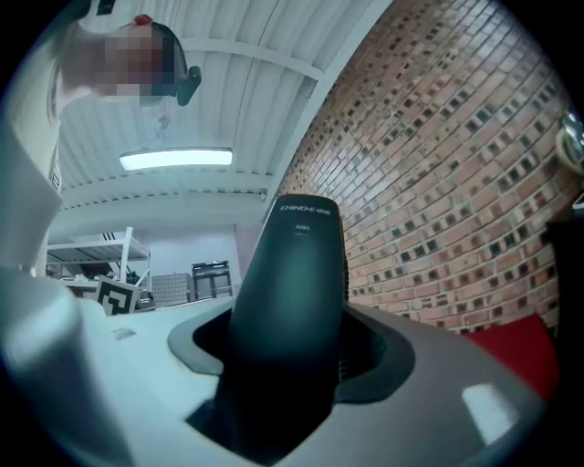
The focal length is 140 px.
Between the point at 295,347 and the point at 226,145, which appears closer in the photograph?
the point at 295,347

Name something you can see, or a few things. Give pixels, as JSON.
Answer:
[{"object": "brick wall", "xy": [439, 182]}]

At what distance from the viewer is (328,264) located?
0.282ft

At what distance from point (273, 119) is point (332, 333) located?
2279mm

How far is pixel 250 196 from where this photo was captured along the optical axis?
10.262 ft

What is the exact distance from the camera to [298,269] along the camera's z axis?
3.30 inches

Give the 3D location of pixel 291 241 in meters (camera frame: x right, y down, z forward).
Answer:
(0.001, 0.007, 0.093)

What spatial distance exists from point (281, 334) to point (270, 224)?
0.072 m

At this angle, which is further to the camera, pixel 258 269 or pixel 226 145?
pixel 226 145

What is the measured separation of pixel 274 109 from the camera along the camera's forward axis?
1505 mm

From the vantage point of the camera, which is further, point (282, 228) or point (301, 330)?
point (282, 228)

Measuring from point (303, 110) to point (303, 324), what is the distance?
87.49 inches

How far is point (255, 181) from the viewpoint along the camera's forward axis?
259.8cm

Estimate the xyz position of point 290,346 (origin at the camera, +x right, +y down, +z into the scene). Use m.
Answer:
(0.000, 0.063, 0.062)

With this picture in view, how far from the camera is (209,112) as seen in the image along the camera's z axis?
129.4 cm

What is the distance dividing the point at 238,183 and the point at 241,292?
9.133 ft

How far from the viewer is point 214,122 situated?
4.729 feet

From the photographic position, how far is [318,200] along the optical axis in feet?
0.352
